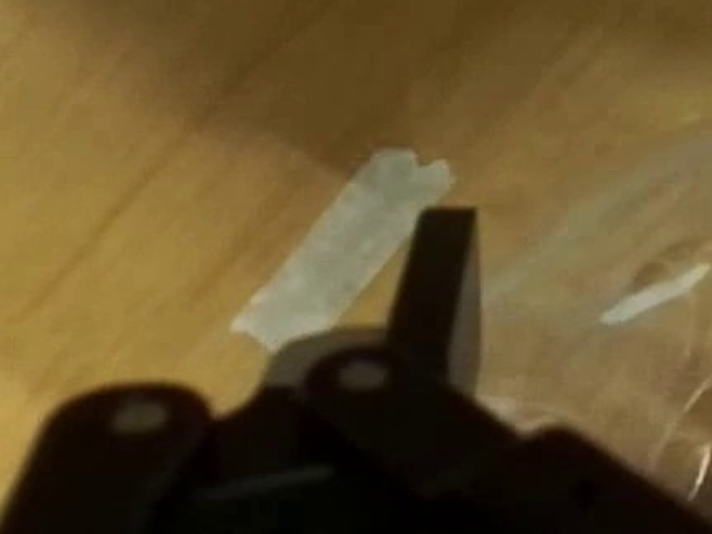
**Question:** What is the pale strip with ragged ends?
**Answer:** It looks like a piece of tape stuck to the surface.

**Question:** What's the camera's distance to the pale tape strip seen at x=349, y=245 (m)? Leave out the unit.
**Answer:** 0.195

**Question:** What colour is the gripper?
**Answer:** Mostly black

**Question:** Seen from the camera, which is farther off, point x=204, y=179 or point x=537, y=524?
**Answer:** point x=204, y=179

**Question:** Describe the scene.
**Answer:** A dark gripper reaches up from the bottom of the view over a wood-grain surface. A pale, tape-like strip lies diagonally near its tip. On the right is something clear and shiny with bright reflections.

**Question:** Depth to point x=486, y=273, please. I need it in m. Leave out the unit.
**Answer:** 0.199

